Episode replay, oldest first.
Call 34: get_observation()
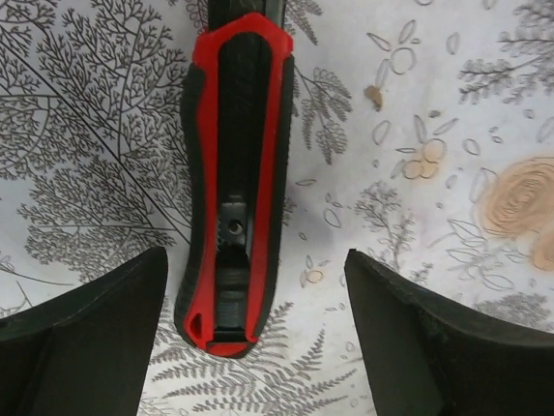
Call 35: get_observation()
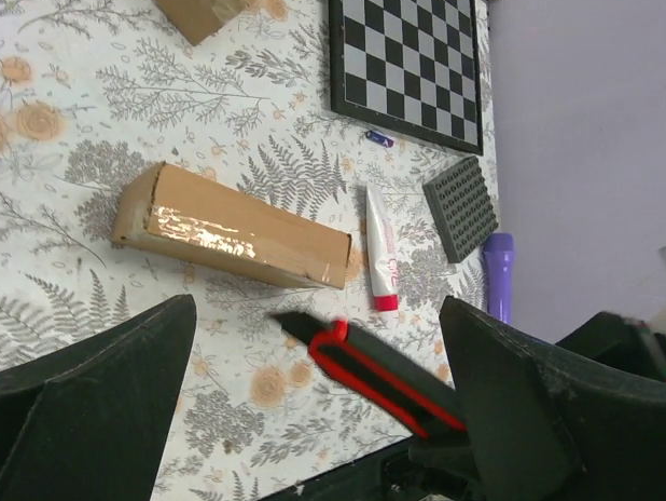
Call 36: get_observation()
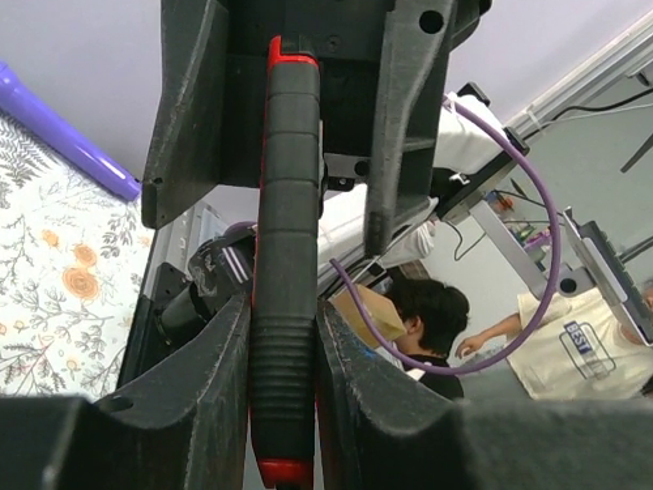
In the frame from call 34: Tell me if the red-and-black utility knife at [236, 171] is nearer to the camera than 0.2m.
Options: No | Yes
Yes
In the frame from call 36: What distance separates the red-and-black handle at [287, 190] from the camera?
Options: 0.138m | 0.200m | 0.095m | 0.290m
0.138m
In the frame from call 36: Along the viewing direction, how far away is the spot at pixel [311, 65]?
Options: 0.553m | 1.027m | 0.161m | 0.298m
0.161m
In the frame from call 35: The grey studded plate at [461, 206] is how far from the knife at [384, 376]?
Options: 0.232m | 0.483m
0.483m
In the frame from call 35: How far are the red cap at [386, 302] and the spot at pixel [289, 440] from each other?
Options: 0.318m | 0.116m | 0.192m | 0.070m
0.192m
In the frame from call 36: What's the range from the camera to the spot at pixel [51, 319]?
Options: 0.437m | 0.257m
0.437m
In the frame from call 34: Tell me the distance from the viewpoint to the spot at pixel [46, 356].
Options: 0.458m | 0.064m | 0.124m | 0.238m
0.064m
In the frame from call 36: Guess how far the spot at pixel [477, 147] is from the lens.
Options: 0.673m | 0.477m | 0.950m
0.477m
